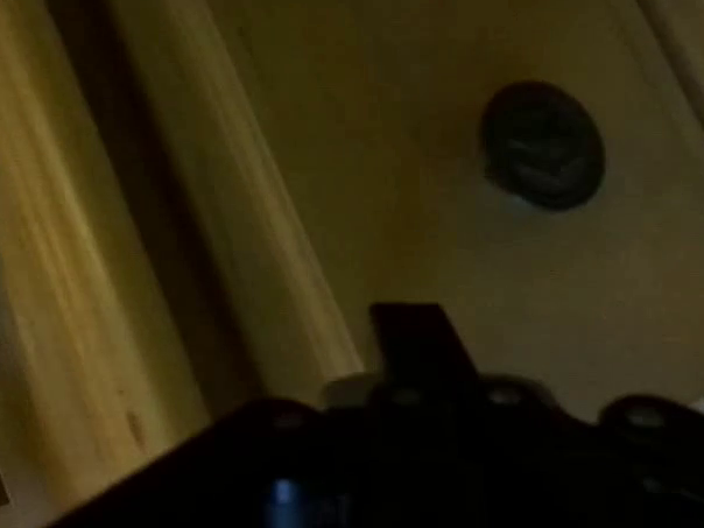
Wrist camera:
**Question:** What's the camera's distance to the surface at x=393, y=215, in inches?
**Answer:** 7.9

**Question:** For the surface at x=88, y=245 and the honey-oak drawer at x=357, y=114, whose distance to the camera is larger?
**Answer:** honey-oak drawer at x=357, y=114

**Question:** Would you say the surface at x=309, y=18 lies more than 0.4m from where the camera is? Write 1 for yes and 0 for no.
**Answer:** 0

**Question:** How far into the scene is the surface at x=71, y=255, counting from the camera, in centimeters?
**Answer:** 16.5

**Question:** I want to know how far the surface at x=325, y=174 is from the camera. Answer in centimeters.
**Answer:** 19.6

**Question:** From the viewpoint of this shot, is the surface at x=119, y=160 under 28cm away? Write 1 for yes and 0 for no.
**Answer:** 1

